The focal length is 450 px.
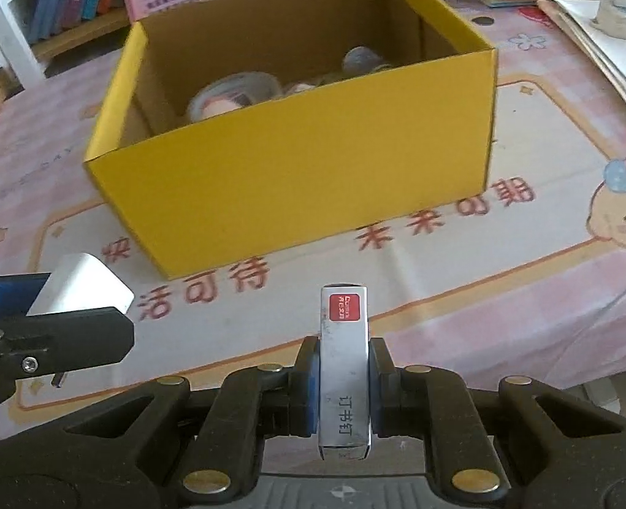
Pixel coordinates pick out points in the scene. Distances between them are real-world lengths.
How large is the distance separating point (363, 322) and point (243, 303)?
18.0 centimetres

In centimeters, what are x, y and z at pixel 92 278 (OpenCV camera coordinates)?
(-7.5, 0.9, 14.4)

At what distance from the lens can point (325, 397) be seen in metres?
0.12

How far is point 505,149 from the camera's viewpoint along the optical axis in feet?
1.12

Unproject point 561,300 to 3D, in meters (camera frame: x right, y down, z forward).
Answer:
(0.154, 0.030, 0.256)

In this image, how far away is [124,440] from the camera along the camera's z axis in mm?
67

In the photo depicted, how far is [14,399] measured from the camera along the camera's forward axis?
28.7 cm

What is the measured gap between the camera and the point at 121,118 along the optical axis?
28.5 cm

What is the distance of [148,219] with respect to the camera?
27.3 centimetres

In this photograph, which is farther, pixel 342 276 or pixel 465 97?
pixel 342 276

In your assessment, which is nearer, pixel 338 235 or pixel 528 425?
pixel 528 425

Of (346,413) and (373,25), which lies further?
(373,25)

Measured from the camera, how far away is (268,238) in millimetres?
310

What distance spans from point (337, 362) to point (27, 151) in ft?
1.84

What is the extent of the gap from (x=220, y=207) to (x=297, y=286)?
0.237ft

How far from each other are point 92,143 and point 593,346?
34.2 centimetres

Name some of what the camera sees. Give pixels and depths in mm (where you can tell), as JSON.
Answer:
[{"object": "slim staple box", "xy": [345, 362], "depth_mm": 122}, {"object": "tape roll", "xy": [233, 95]}, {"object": "pink tablecloth", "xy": [571, 230], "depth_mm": 284}]

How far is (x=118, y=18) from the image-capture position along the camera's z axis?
631 millimetres
